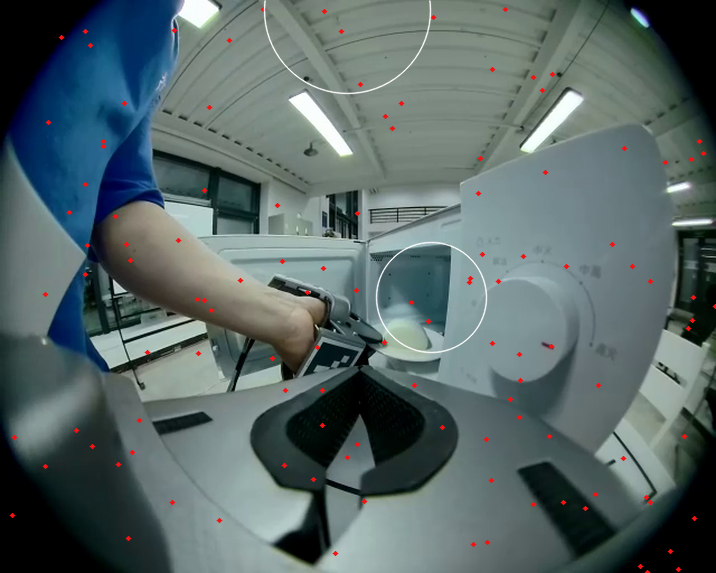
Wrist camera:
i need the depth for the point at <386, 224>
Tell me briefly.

It's about 21.3 feet away.

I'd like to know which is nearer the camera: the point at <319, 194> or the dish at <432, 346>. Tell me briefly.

Closer: the dish at <432, 346>

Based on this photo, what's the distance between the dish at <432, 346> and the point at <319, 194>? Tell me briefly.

Roughly 14.2 feet.

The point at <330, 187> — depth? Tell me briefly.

11.9 feet from the camera.

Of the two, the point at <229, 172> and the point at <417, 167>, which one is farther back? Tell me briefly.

The point at <417, 167> is the more distant one.

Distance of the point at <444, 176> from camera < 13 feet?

yes

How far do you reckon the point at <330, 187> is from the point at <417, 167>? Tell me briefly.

About 6.5 feet, straight-line.

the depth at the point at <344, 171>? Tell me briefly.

It's roughly 10.5 feet from the lens.

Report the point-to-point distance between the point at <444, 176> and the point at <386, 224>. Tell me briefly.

About 12.2 feet, straight-line.

